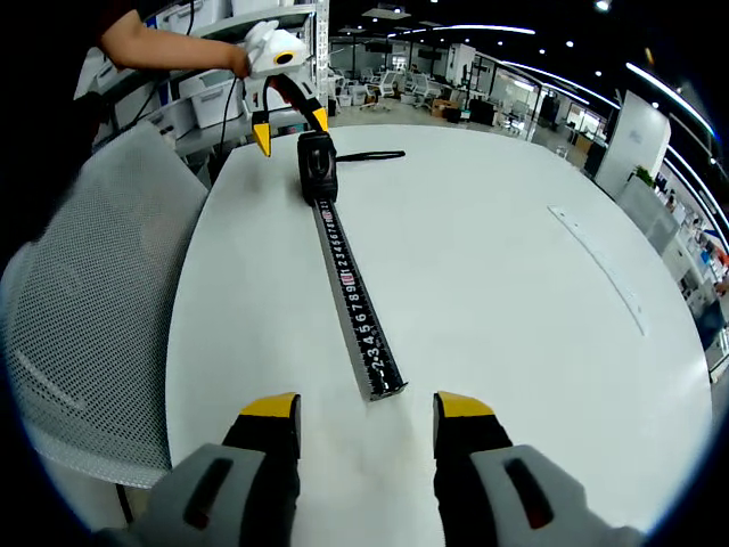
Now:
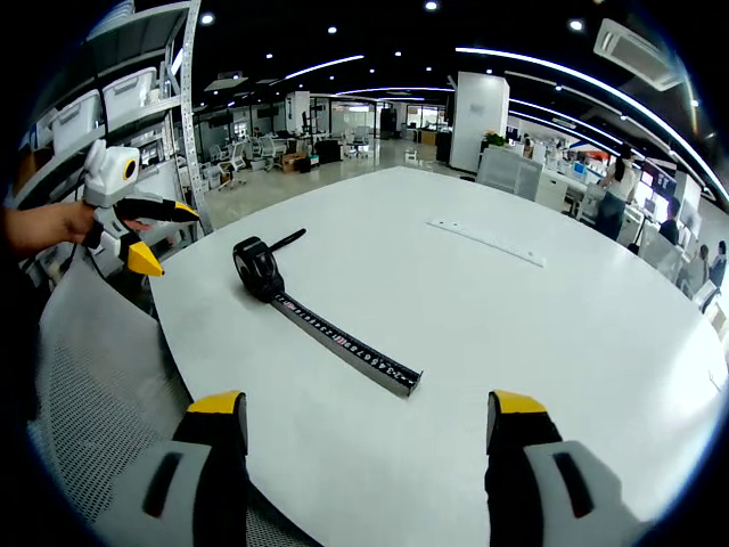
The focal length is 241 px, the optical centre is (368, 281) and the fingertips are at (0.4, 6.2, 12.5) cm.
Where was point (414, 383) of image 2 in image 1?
[389, 391]
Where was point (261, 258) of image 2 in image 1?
[316, 153]
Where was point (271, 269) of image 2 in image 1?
[325, 170]
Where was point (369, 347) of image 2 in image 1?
[372, 305]
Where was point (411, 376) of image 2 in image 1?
[392, 378]
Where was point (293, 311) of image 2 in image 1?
[325, 223]
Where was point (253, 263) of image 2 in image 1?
[306, 157]
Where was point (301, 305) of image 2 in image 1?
[338, 221]
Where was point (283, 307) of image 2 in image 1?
[319, 215]
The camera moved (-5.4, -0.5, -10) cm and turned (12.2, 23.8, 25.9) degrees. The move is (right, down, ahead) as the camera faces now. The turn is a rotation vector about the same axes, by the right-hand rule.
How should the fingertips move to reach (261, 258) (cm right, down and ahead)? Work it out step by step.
In image 1: (316, 153)
Lens distortion: noticeable, but triangulation still works here
With the camera's turn undone = (316, 153) rotated by (-12.2, -23.8, -25.9) degrees = (154, 254)
Disparity in x = 154 - 261 = -107 px
Pixels from centre = 154 - 368 = -214 px
Depth = (focal length · move right - pixels from centre · move ahead) / disparity = (241 · (-5.4) - (-214) · (-10)) / (-107) = (-1301.4 - 2140) / (-107) = -3441.4 / (-107) = 32.2 cm
Right of the camera ≈ -15.3 cm
Down from the camera ≈ -3.4 cm
From the fingertips = (right, down, depth) - fingertips = (-15.3, -3.4, 32.2) - (0.4, 6.2, 12.5) = (-15.7, -9.6, 19.7) cm
Would the fingertips close on that exact spot? no
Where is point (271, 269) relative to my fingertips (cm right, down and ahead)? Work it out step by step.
In image 1: (325, 170)
Lens distortion: small
With the camera's turn undone = (325, 170) rotated by (-12.2, -23.8, -25.9) degrees = (174, 267)
Disparity in x = 174 - 271 = -97 px
Pixels from centre = 174 - 368 = -194 px
Depth = (focal length · move right - pixels from centre · move ahead) / disparity = (241 · (-5.4) - (-194) · (-10)) / (-97) = (-1301.4 - 1940) / (-97) = -3241.4 / (-97) = 33.4 cm
Right of the camera ≈ -14.2 cm
Down from the camera ≈ -1.8 cm
From the fingertips = (right, down, depth) - fingertips = (-14.2, -1.8, 33.4) - (0.4, 6.2, 12.5) = (-14.6, -8.0, 20.9) cm
Would the fingertips close on that exact spot? no
